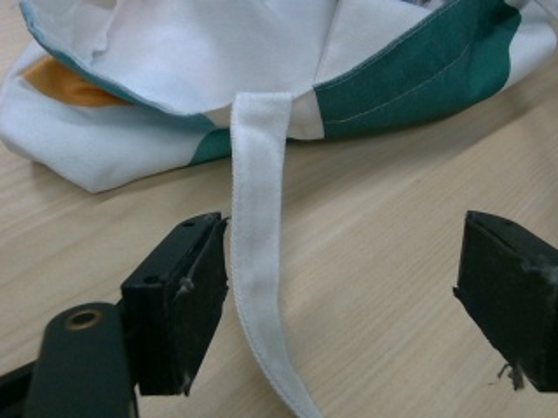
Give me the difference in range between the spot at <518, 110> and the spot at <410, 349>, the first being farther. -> 9.2 cm
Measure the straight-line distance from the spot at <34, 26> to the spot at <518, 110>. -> 26.4 cm
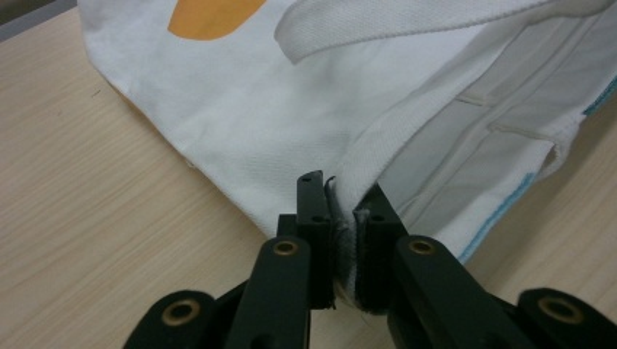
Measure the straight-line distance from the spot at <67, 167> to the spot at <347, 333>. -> 21.5 cm
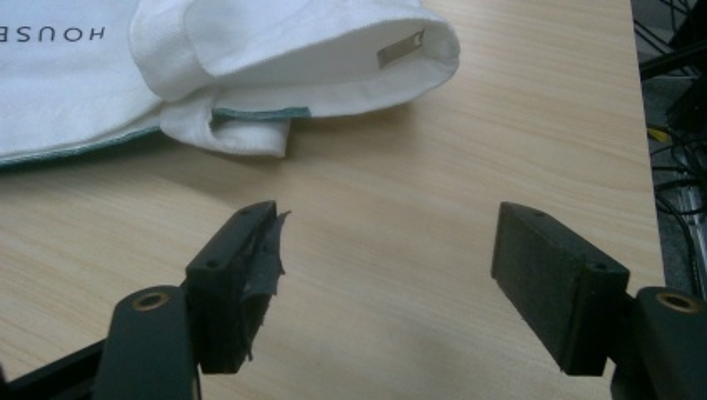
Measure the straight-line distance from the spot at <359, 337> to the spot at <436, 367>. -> 3.2 cm
